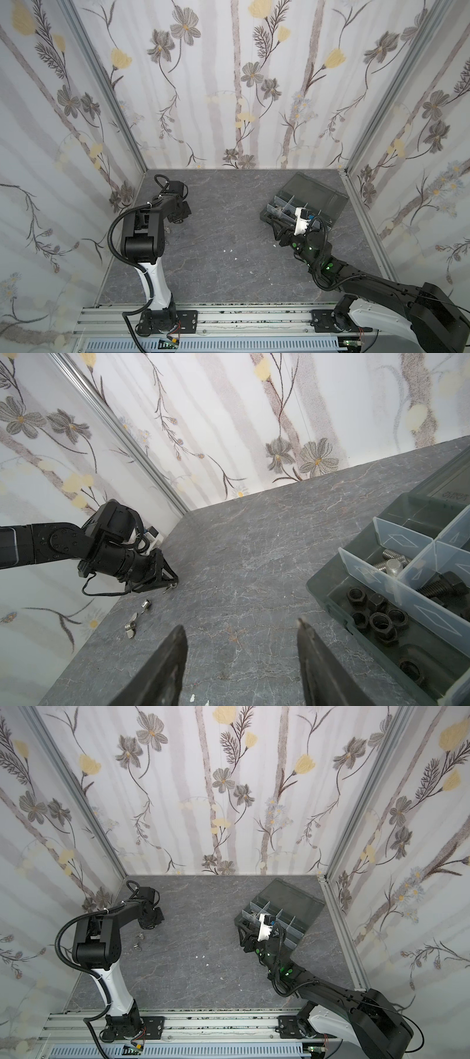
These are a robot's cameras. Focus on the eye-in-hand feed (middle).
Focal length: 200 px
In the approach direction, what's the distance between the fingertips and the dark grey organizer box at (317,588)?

~14.5 centimeters

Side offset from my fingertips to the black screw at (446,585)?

22.0 centimeters to the right

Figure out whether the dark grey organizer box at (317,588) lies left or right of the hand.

right

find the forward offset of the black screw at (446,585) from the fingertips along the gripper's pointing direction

~9.7 centimeters

